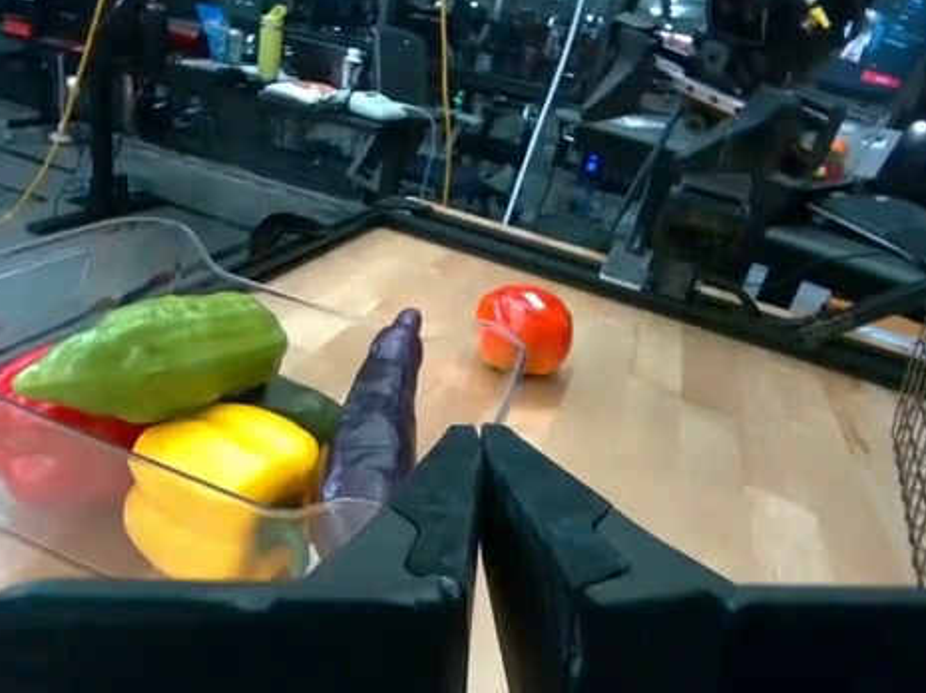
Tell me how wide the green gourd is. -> Close to 4.9 cm.
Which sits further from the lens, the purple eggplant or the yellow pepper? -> That's the purple eggplant.
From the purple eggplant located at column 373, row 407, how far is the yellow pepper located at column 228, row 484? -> Roughly 7.1 cm.
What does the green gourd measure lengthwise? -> Somewhere around 11.3 cm.
